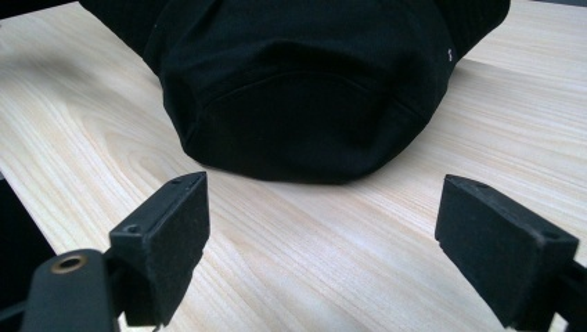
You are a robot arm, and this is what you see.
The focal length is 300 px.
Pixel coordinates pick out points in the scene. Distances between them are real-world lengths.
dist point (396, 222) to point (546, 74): 23.2 cm.
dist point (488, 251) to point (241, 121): 13.1 cm.
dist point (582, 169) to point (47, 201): 34.0 cm.
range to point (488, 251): 7.7 cm.
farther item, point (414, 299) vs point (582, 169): Point (582, 169).
